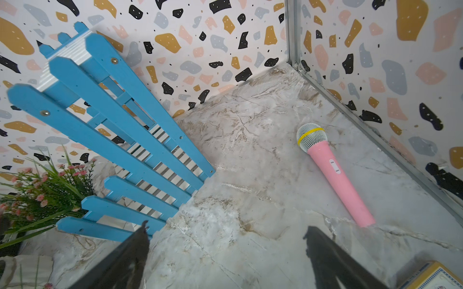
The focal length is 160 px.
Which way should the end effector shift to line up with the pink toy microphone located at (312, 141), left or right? right
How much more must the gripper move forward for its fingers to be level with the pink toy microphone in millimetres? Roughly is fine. 202 millimeters
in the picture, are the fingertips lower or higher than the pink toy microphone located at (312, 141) lower
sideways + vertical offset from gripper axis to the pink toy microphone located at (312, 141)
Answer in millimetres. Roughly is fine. 150 millimeters to the right, 39 millimeters down
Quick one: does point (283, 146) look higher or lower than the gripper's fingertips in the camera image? higher
